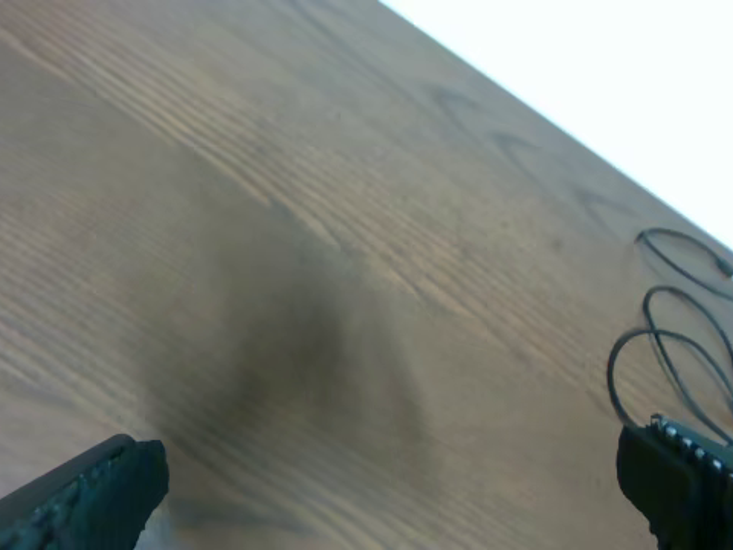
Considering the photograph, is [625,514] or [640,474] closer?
[640,474]

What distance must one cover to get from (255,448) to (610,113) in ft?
1.771

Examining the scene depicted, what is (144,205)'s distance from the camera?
1.108 ft

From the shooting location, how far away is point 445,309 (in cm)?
39.3

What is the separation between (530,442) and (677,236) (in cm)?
38.6

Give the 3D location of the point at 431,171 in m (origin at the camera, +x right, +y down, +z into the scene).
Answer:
(0.061, -0.097, 0.466)

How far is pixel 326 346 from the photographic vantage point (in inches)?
13.33

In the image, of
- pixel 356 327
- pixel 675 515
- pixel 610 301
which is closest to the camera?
pixel 675 515

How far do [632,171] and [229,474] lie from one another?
0.588 metres

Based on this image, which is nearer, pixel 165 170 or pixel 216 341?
pixel 216 341

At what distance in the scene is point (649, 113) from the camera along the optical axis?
556 millimetres

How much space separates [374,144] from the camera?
1.488 feet

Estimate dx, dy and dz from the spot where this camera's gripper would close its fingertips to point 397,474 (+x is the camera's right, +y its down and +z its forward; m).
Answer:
(0.016, 0.093, 0.220)

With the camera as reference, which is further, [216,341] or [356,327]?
[356,327]

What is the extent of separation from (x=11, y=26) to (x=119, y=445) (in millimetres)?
404

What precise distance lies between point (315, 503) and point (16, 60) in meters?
0.357

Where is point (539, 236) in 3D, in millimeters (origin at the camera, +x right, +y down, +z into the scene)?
(172, -39, 484)

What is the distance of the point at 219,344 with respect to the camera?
0.312 metres

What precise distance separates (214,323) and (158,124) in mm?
162

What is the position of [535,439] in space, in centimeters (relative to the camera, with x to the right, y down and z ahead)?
(12.8, 12.4, 36.7)

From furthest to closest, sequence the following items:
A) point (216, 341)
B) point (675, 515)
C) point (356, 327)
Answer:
point (356, 327) → point (216, 341) → point (675, 515)

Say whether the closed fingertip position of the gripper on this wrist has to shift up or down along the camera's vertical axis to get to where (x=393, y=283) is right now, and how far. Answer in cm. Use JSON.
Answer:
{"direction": "up", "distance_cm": 2.7}

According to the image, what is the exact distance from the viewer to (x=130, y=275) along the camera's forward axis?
0.312 m

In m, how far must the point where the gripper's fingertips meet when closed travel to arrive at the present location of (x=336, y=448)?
0.226

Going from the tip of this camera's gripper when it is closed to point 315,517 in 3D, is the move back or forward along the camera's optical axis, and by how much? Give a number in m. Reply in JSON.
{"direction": "forward", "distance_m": 0.190}

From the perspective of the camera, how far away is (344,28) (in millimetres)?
519

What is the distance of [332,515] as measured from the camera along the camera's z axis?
288 mm
